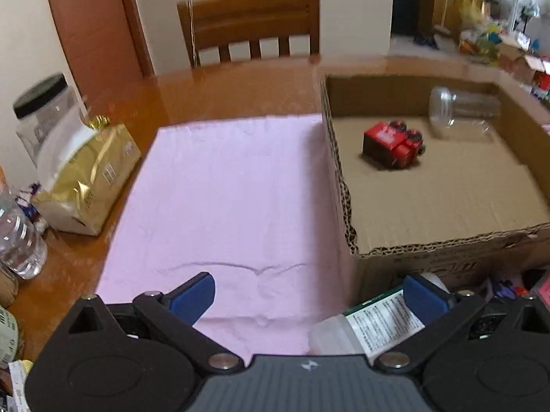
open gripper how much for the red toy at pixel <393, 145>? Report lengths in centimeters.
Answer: approximately 5.7 centimeters
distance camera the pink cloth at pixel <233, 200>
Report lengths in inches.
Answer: approximately 11.2 inches
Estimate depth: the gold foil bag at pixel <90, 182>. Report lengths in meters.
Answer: approximately 0.244 meters
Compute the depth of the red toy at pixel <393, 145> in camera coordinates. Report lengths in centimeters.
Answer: approximately 27.1 centimeters
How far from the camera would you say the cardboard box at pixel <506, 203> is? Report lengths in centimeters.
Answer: approximately 25.2 centimeters
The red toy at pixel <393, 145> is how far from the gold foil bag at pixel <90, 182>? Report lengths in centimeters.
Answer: approximately 31.8 centimeters
